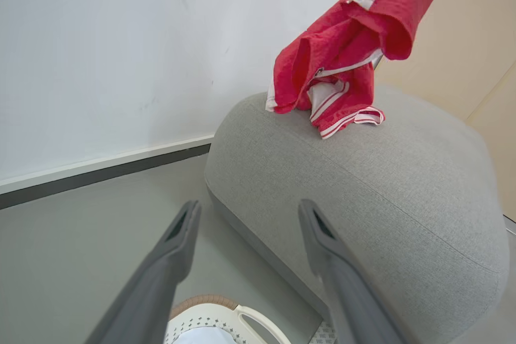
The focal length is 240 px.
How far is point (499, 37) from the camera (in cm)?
101.7
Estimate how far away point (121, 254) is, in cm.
50.1
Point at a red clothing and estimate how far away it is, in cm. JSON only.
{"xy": [323, 69], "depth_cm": 39.9}
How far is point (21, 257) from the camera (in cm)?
43.4
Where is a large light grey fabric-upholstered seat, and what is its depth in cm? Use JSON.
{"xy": [396, 178], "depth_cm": 37.3}
